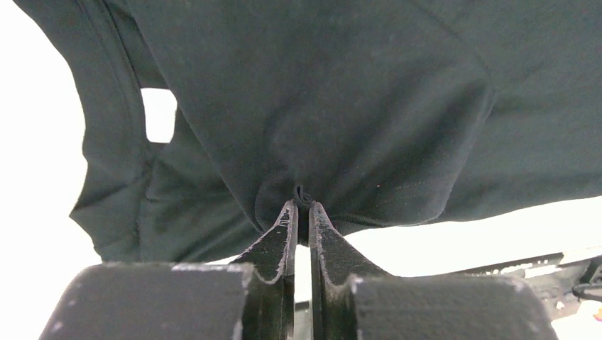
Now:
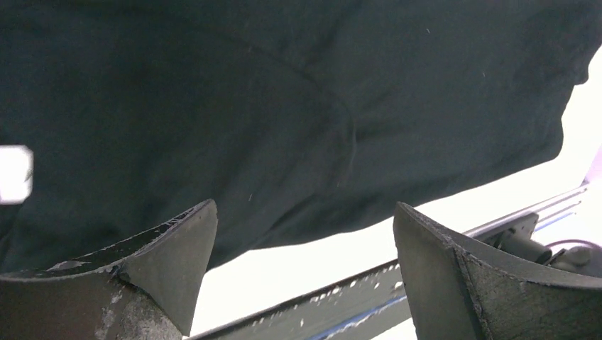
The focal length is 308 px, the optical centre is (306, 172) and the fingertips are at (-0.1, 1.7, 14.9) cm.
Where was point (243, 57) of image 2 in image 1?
[388, 4]
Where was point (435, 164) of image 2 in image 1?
[574, 157]
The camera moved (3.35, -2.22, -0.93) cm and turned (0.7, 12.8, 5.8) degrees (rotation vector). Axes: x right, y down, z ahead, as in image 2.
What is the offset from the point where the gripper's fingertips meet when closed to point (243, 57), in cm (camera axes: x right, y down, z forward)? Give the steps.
Same point in image 1: (388, 4)
Lens distortion: small
Without the rotation = (388, 4) rotated by (-0.7, -12.8, -5.8) degrees = (301, 10)
Parallax in x = 301 − 243 = 58 px
Pixels from centre = 301 − 306 = -5 px
Depth = (focal length × move right − pixels from centre × move ahead) / parallax = (308 × 3.35 − (-5) × (-0.93)) / 58 = (1031.8 − 4.65) / 58 = 1027.15 / 58 = 17.7 cm
Right of the camera ≈ -3.7 cm
Down from the camera ≈ -6.8 cm
Offset = (right, down, depth) − fingertips = (-3.7, -6.8, 17.7) − (-0.1, 1.7, 14.9) = (-3.6, -8.5, 2.8) cm
Would the fingertips close on that exact spot? no
